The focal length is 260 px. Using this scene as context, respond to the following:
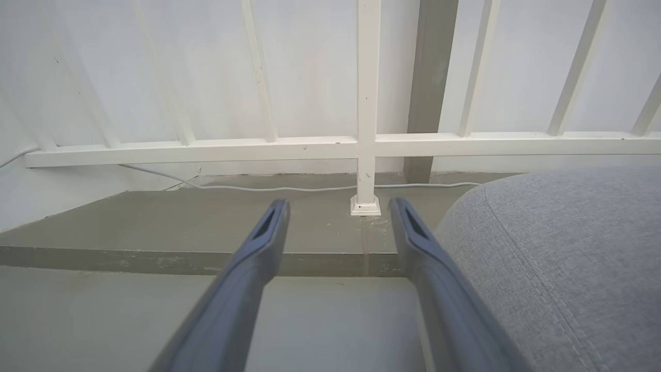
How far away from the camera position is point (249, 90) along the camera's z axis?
29.07 inches

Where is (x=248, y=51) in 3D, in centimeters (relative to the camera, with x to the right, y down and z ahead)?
(-22.1, -36.9, 68.3)

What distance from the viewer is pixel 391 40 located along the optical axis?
2.148ft

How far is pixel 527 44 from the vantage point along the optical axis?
2.069ft

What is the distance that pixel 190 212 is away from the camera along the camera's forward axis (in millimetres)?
666

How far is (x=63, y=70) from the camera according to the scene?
0.59 m

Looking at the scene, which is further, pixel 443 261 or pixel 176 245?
pixel 176 245

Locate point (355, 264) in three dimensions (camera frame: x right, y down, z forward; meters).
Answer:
(0.054, 0.163, 0.526)

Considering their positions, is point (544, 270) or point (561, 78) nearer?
point (544, 270)

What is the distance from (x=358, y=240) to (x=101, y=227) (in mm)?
652

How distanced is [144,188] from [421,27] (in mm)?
919

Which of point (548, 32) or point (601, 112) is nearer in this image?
point (548, 32)

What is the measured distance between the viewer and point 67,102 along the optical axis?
2.021ft

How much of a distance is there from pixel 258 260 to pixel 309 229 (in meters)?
0.51

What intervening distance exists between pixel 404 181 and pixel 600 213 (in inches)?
23.05

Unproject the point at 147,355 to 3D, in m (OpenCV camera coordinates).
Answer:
(-0.322, 0.302, 0.434)

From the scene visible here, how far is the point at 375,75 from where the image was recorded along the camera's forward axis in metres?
0.46

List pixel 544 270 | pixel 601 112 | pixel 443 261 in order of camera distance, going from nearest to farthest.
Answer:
pixel 443 261 < pixel 544 270 < pixel 601 112

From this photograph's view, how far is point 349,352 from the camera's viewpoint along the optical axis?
1.391ft

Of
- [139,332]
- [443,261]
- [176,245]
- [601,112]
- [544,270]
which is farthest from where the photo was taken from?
[601,112]

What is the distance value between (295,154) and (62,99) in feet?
2.05

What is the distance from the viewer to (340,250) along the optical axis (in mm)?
523

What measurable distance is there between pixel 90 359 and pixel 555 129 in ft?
3.28
